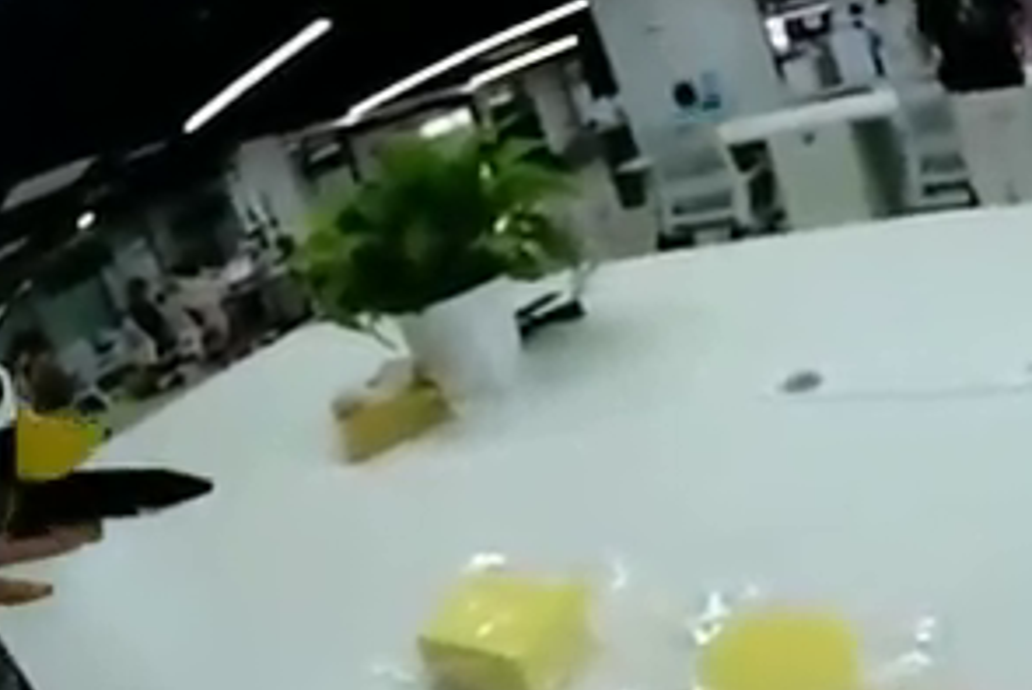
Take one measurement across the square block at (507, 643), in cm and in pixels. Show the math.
Physical size ≈ 9.7 cm
Opposite edges: (421, 630), (584, 655)
Size in pixels = √((584 − 421)² + (655 − 630)²) = 165 px
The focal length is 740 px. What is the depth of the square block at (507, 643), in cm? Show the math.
Distance = focal length × physical size ÷ size in pixels = 740 × 9.7 ÷ 165 = 43.5 cm
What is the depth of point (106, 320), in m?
5.017
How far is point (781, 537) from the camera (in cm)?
45.2
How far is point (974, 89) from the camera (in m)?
2.218
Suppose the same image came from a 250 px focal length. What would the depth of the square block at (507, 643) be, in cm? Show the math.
Distance = focal length × physical size ÷ size in pixels = 250 × 9.7 ÷ 165 = 14.7 cm
